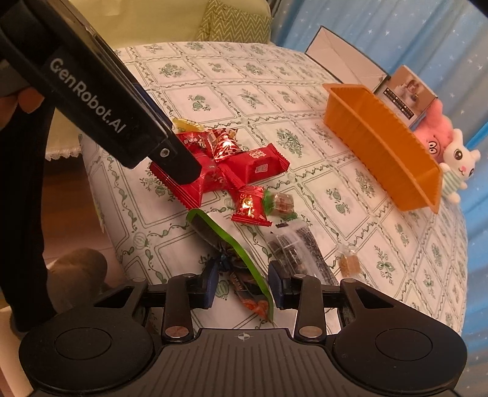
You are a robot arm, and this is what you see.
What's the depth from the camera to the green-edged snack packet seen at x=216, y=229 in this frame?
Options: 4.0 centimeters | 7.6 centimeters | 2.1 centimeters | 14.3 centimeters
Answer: 14.3 centimeters
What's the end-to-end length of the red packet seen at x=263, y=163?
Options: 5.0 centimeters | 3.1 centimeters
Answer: 5.0 centimeters
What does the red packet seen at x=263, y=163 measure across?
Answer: 3.0 centimeters.
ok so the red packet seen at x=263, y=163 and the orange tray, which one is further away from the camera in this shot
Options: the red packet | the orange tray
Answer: the orange tray
